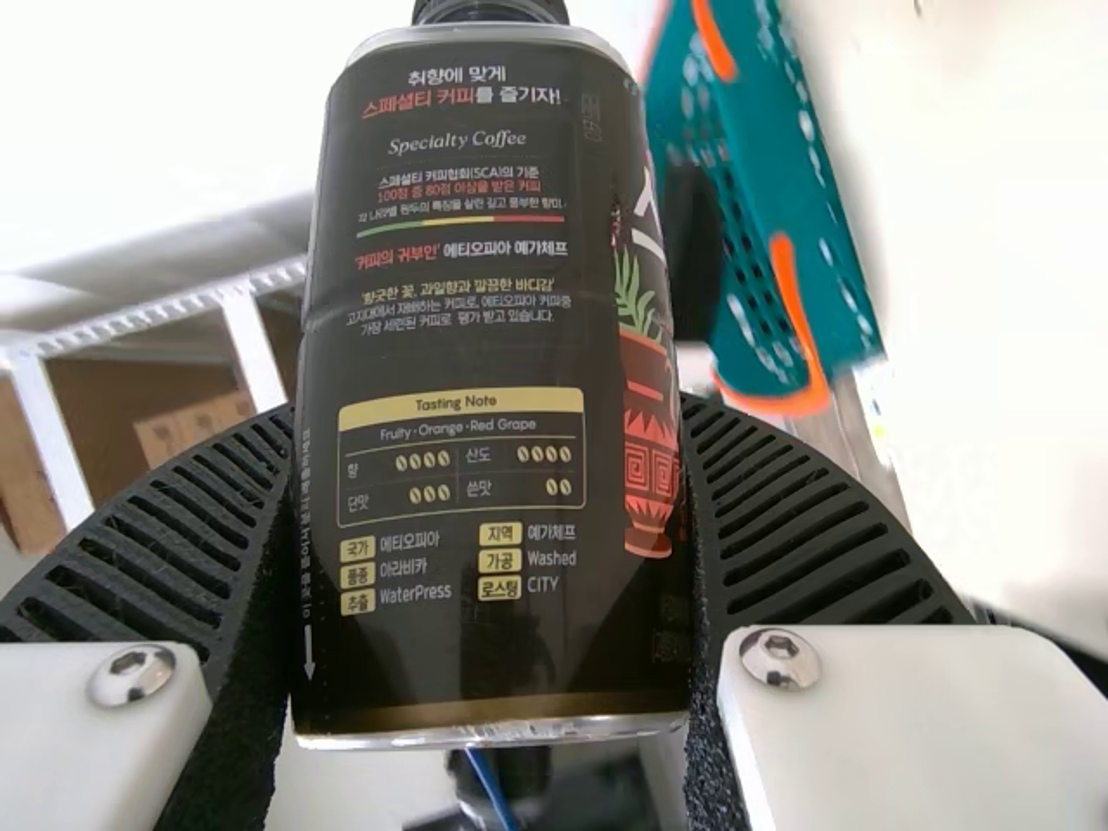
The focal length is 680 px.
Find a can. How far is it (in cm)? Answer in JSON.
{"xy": [494, 561], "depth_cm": 8.3}
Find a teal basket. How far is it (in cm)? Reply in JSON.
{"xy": [729, 103], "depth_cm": 49.2}
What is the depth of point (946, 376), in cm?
44.5
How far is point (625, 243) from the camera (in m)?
0.099
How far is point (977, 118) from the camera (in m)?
0.351
